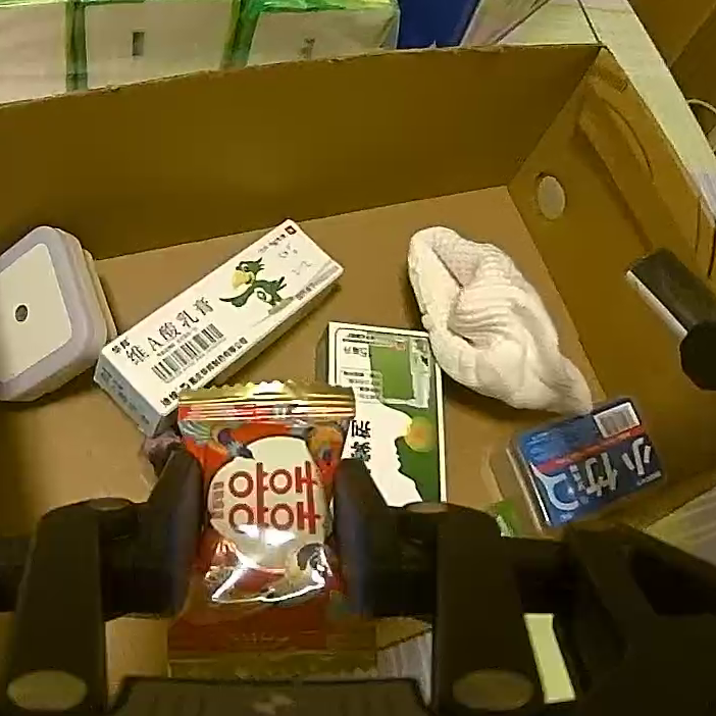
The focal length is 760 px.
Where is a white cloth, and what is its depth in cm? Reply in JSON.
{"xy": [487, 324], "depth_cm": 33.4}
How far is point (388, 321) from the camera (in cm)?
39.9
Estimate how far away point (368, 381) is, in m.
0.346
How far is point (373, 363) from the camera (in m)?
0.351
